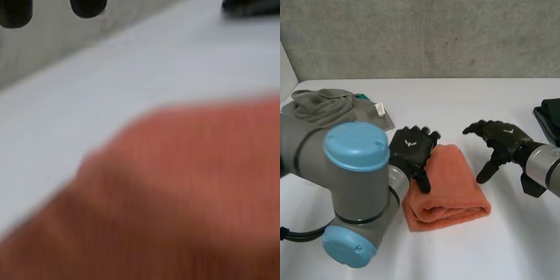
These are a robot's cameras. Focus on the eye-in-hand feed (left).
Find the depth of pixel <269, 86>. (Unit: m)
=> About 0.387 meters.
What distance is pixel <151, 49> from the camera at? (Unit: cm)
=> Estimated at 62.4 centimeters.
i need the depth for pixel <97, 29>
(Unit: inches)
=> I'd say 31.8 inches.
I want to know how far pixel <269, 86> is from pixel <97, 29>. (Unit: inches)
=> It comes to 18.8 inches.
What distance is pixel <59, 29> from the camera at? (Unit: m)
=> The camera is 0.763 meters from pixel <59, 29>.
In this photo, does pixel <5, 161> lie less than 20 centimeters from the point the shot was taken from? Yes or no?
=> no
